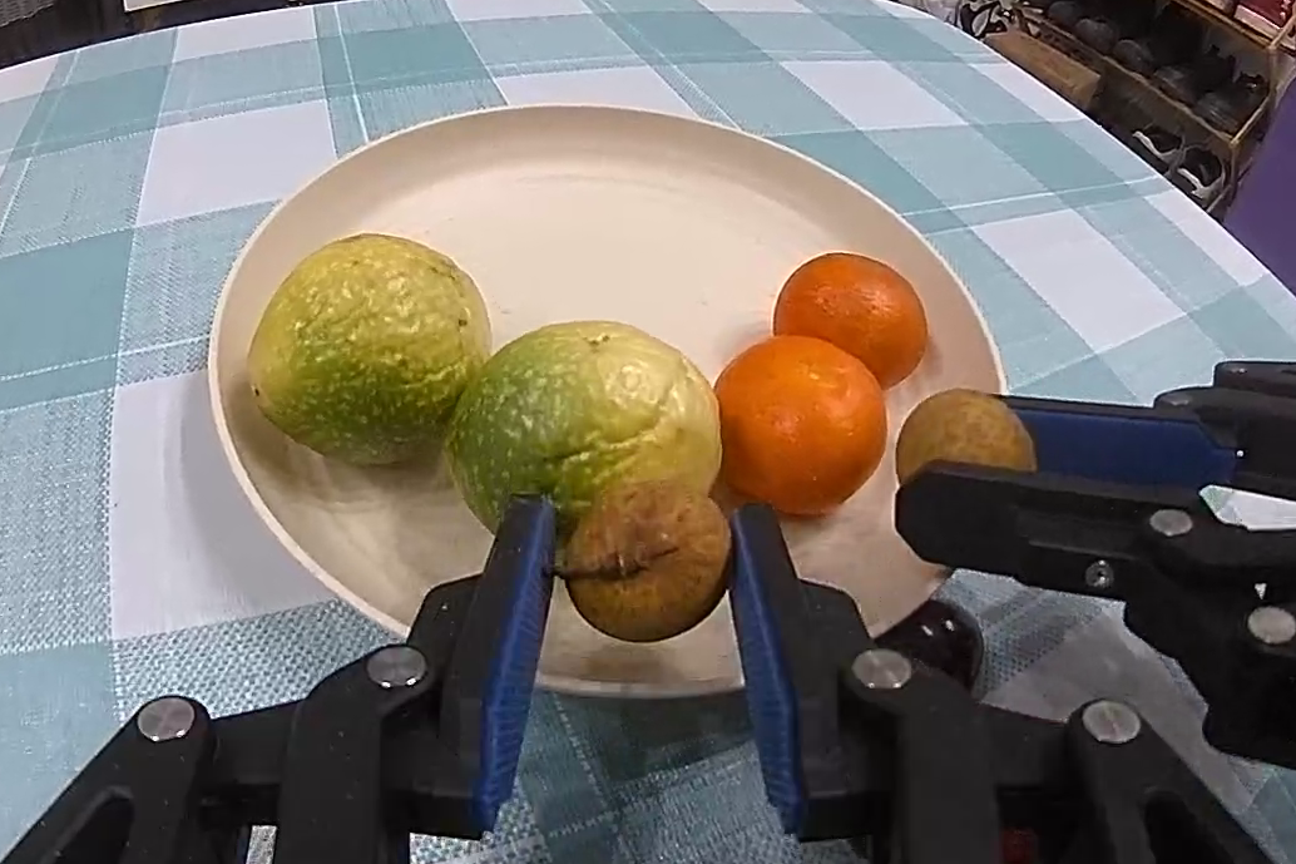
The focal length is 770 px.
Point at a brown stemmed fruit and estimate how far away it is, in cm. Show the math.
Pixel: (647, 559)
Endpoints: (642, 480), (642, 642)
Size in the image = 642 - 480 = 162 px
Actual size: about 2.7 cm
Depth = focal length * actual size / size in the image = 770 * 2.7 / 162 = 12.8 cm
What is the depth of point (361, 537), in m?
0.171
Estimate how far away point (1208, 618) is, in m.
0.080
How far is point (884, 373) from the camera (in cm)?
21.8
